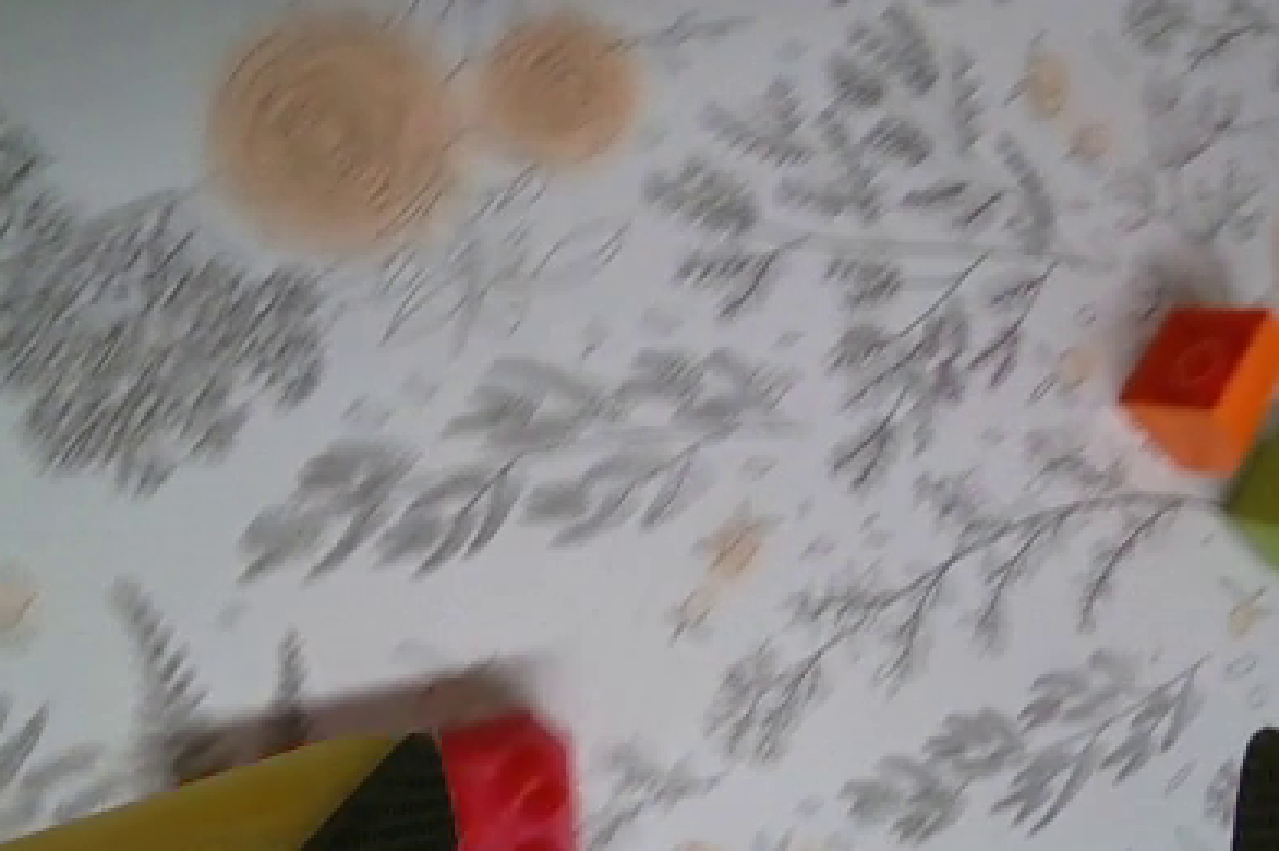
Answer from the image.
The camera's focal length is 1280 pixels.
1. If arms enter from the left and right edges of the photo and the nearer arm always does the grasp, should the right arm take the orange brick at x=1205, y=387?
yes
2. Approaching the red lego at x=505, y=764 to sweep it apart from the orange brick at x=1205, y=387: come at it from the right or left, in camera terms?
right
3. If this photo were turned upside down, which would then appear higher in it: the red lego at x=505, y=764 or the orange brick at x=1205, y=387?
the red lego
